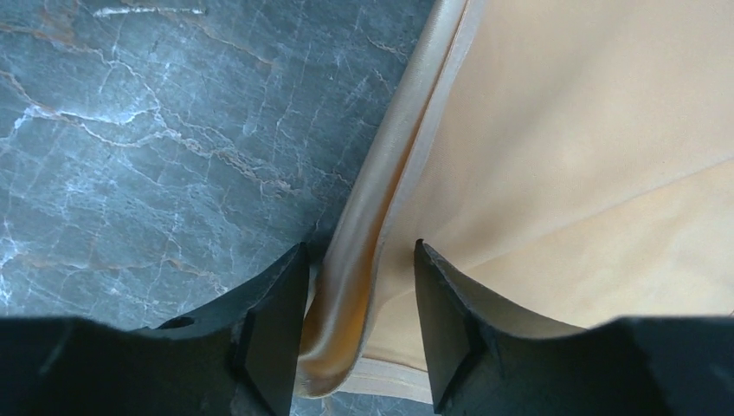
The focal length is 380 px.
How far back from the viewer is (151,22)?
12.5cm

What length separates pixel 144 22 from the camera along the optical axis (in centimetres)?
12.4

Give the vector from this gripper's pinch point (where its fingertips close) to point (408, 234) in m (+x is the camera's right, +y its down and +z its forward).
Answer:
(0.020, -0.006, 0.008)

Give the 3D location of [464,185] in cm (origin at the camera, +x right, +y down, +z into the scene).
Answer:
(4.2, -1.0, 15.7)

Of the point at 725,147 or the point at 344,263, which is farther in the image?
the point at 725,147

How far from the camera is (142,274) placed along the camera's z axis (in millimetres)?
144

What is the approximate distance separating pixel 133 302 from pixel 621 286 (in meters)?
0.227

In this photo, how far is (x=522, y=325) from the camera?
0.232 feet

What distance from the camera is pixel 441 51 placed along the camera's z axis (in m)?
0.141

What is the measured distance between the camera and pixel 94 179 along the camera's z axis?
5.23 inches

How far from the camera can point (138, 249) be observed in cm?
14.1

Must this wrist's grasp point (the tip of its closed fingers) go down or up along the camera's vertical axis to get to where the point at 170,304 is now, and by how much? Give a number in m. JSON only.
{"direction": "down", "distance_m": 0.021}

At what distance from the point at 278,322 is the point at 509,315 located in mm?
53

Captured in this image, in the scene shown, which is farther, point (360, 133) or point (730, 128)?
point (730, 128)

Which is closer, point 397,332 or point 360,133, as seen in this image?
point 360,133

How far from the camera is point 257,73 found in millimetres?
135

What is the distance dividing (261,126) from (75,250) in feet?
0.272

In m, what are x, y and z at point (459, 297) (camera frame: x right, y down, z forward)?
(0.023, 0.021, 0.089)

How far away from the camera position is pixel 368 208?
0.148 m

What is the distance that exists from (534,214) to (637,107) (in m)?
0.064

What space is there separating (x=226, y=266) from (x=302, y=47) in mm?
89

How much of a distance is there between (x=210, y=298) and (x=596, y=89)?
0.184 meters

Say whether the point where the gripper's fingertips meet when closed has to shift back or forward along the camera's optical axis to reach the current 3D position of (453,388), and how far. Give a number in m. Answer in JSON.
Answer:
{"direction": "back", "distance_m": 0.072}

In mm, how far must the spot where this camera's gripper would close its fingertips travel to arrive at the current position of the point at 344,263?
8

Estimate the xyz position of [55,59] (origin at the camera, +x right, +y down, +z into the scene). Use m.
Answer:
(-0.102, -0.049, 0.122)
